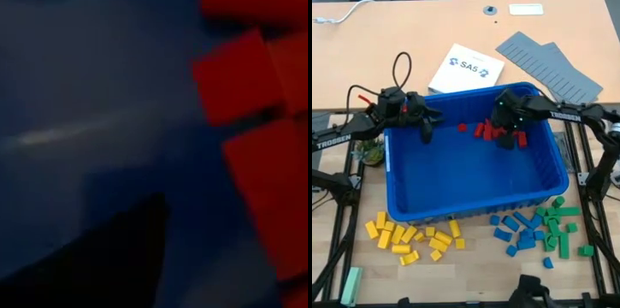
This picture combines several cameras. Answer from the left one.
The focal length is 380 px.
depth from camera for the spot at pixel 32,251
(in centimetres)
The depth is 18.3 cm.
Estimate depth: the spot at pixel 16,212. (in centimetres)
I'd estimate 18.4 cm.
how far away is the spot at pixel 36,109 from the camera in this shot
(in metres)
It's roughly 0.185 m from the lens.
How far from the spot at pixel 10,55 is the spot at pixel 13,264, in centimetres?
9.5 cm
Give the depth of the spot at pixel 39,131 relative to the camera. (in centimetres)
Maybe 18.5 cm.
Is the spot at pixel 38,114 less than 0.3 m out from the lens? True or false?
True
